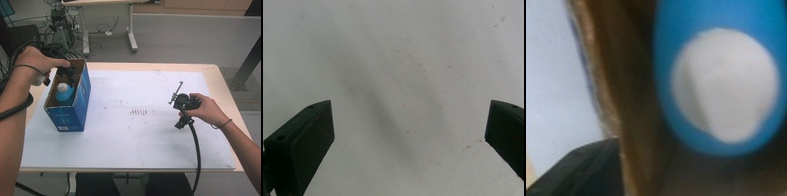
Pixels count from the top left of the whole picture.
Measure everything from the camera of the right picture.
[request] Please tell me the depth of the surface at [640, 95] as seen from the camera.
[reply] 202 mm
[request] How far away does the blue bottle located at [722, 49] sit from the point where this was shot?
[reply] 112 mm
[request] Out of the surface at [587, 119] and the surface at [757, 119], which one is the farther away?
[reply] the surface at [587, 119]
[request] Need the camera-distance difference: the surface at [631, 148] minus the surface at [722, 17].
[reply] 40 mm
[request] How much distance separates the camera from the surface at [552, 190]?
[reply] 78 mm
[request] What is the distance between the camera and the surface at [734, 102]?
[reply] 113 mm
